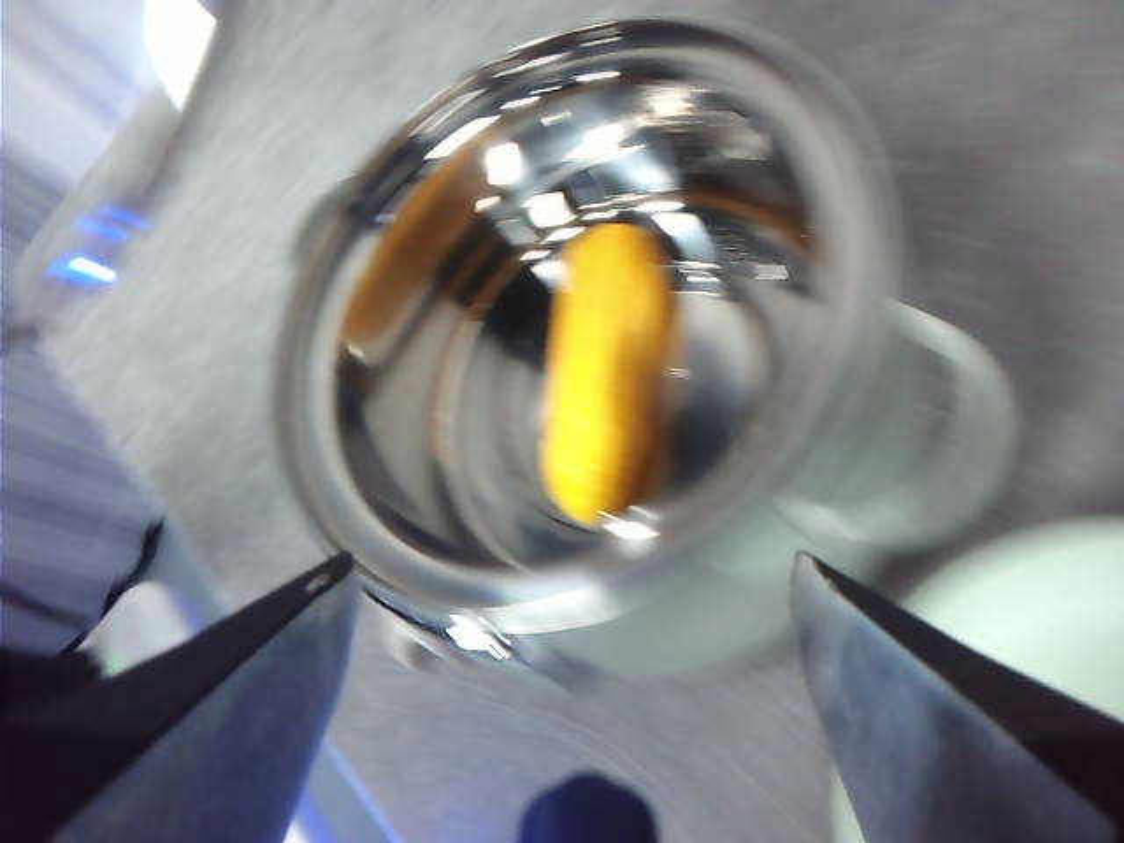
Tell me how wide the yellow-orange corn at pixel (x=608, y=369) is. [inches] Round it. 2 inches wide.
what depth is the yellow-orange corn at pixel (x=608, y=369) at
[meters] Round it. Somewhere near 0.31 meters.
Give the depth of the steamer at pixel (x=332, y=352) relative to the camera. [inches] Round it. Close to 13 inches.
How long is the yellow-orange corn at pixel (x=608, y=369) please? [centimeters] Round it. 13 centimeters.
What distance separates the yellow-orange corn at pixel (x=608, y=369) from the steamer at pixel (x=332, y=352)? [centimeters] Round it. My estimate is 11 centimeters.
